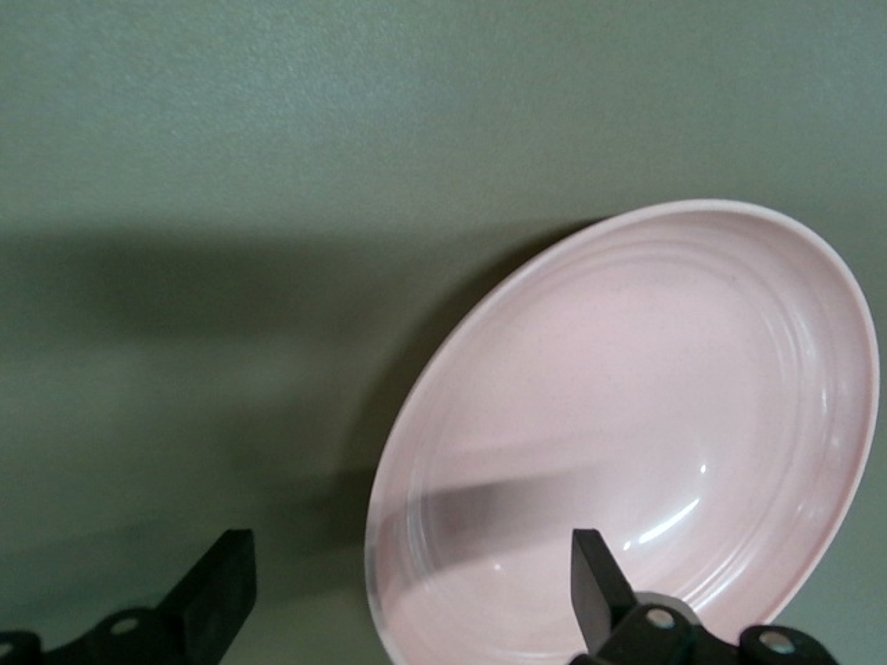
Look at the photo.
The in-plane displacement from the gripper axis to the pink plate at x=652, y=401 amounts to 8.4 cm to the right and 3.7 cm up.
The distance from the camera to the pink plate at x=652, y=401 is 19.4 cm.
